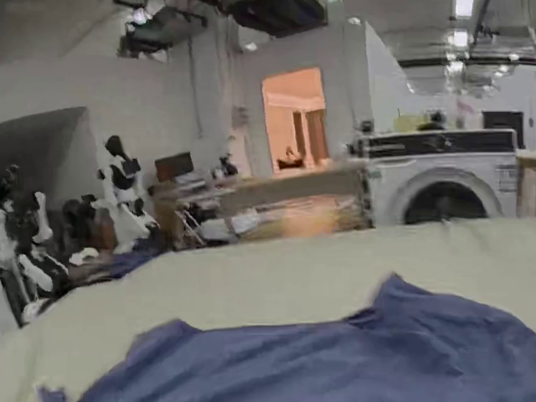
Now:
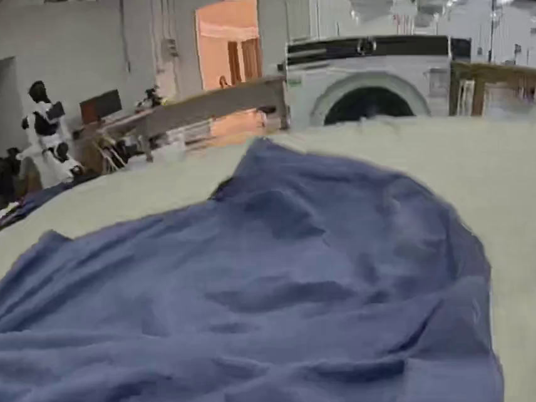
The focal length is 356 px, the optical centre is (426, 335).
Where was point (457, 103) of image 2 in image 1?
[523, 195]
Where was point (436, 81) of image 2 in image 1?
[505, 176]
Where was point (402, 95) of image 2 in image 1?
[474, 190]
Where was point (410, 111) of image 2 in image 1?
[481, 204]
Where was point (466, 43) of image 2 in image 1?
[518, 115]
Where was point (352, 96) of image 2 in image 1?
[428, 189]
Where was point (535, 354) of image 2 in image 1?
out of view
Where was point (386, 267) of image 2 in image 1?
out of view
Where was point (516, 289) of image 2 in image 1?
out of view
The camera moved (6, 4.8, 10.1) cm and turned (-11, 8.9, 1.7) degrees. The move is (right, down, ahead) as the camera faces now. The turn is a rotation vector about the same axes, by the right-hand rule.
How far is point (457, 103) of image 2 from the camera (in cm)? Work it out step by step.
Match in image 1: (523, 195)
Lens distortion: too large to triangulate
Depth by eye: about 118.2 cm
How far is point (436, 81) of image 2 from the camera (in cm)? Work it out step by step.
Match in image 1: (505, 176)
Lens distortion: too large to triangulate
Depth by eye: about 106.6 cm
